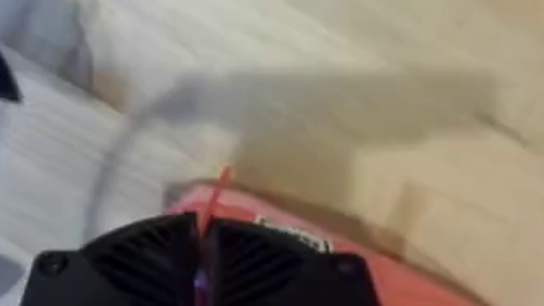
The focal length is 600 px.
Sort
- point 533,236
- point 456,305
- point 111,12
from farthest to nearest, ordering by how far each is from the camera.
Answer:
point 533,236, point 111,12, point 456,305

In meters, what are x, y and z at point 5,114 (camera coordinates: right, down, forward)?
(-0.139, -0.020, 0.299)

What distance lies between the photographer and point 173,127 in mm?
306

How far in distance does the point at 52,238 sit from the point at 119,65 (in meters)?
0.10

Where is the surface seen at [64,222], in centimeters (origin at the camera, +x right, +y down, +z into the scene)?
(-11.0, 3.7, 30.4)

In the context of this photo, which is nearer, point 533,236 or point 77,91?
point 77,91

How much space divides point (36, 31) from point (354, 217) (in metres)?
0.19

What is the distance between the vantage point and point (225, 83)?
0.31 m

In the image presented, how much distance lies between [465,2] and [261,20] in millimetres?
101

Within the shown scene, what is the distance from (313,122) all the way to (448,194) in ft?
0.26

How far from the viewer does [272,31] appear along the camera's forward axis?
307 mm

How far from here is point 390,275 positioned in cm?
27.7

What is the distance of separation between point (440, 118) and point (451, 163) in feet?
0.08

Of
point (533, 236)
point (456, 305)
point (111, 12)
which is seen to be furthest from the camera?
point (533, 236)

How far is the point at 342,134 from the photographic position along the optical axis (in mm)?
313

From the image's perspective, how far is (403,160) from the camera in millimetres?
316

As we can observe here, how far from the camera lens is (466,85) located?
31.6cm

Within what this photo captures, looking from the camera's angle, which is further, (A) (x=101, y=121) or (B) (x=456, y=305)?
(A) (x=101, y=121)

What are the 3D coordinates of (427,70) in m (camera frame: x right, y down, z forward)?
(0.077, -0.041, 0.314)

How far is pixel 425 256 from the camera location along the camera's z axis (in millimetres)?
319

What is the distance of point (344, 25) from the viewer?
0.31 metres

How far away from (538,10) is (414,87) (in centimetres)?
7.0
